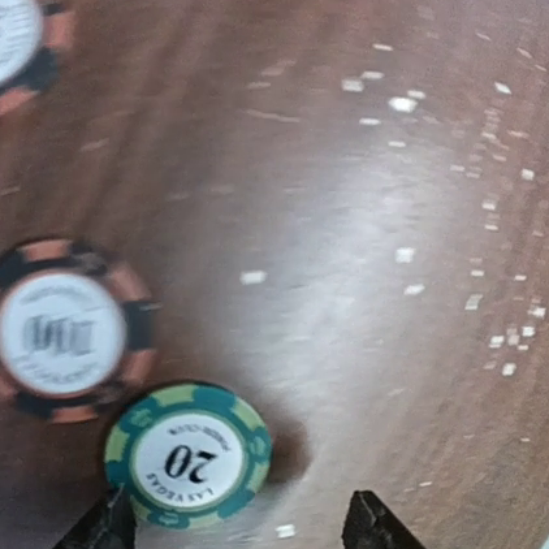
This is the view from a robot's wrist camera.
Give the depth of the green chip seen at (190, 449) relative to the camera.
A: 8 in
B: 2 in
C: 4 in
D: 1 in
C
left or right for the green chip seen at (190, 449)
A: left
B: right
A
